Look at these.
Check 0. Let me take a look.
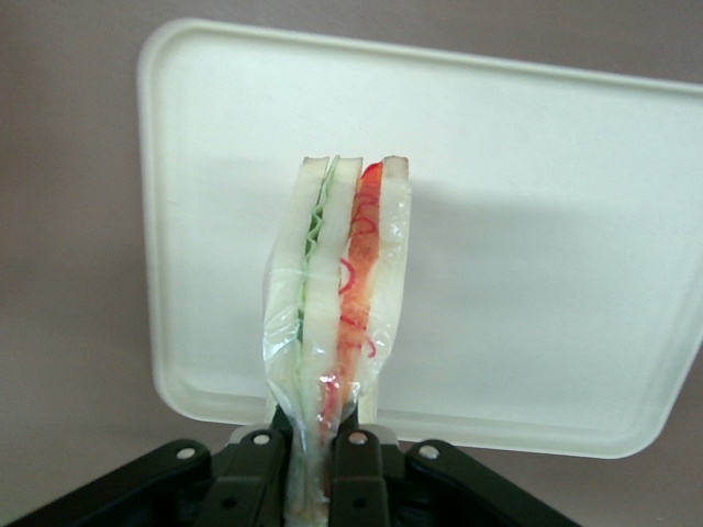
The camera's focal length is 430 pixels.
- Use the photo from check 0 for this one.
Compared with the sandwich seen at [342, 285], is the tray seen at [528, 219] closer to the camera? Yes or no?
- No.
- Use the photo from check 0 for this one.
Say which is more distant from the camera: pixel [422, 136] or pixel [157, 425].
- Pixel [157, 425].
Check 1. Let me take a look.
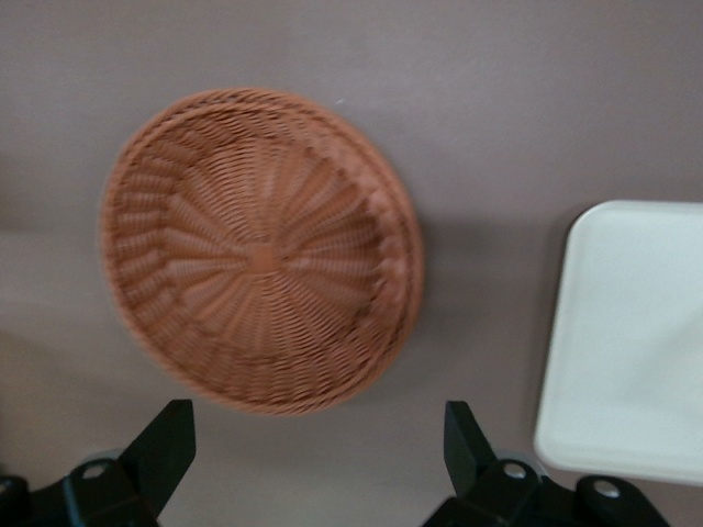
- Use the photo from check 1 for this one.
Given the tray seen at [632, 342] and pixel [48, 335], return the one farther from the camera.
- Pixel [48, 335].
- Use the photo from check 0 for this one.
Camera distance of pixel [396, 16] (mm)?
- About 235 millimetres.
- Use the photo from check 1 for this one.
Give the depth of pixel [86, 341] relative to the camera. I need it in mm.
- About 483 millimetres.
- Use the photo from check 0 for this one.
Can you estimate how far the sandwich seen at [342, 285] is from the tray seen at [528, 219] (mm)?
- About 173 millimetres.
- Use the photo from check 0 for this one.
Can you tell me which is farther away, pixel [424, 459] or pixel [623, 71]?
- Pixel [623, 71].
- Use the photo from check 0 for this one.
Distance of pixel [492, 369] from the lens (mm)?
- About 311 millimetres.
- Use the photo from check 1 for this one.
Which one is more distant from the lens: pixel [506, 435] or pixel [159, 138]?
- Pixel [506, 435].
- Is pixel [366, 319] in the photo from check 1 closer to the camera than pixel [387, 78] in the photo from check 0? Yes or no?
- No.
